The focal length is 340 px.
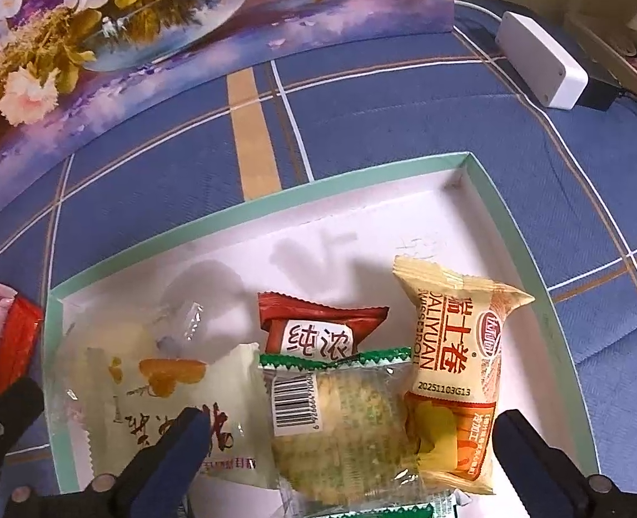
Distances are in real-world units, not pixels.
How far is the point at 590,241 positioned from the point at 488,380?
143mm

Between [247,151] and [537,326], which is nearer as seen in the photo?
[537,326]

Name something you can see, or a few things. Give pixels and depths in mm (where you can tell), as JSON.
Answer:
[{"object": "yellow roll packet", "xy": [459, 363], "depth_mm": 118}, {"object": "clear green-edged biscuit packet", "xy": [342, 430]}, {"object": "red packet", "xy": [320, 327], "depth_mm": 149}, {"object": "flower painting", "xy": [148, 1]}]

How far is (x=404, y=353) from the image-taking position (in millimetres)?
131

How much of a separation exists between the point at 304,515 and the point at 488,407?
85 millimetres

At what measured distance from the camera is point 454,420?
11.3 centimetres

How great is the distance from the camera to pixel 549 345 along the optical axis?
0.137 meters

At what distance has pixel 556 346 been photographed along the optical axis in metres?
0.132

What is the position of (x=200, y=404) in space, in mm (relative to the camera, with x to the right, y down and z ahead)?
(-49, 57, 123)

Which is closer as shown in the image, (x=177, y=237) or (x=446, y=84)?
(x=177, y=237)

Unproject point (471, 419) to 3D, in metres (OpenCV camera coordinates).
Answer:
(0.060, 0.062, 0.113)

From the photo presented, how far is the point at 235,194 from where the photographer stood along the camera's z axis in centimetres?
22.4

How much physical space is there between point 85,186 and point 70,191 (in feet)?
0.077

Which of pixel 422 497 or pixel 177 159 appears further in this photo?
pixel 177 159

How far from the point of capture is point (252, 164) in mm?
234

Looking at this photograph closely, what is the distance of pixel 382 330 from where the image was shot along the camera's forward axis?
0.169 meters

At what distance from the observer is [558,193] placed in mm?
193

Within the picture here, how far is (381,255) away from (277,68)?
218 millimetres
